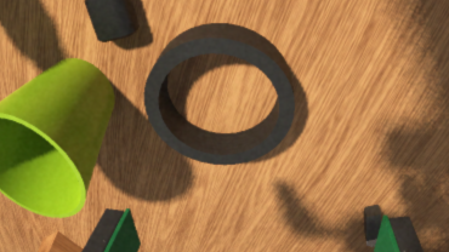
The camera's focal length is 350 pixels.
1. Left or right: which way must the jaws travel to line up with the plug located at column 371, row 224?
right
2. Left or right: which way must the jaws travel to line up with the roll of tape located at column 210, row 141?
left
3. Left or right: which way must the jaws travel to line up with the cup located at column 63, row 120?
left
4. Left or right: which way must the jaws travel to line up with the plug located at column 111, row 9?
left
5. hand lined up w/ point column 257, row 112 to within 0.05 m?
yes
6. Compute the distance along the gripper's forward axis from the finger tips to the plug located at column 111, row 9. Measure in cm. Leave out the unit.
10.0
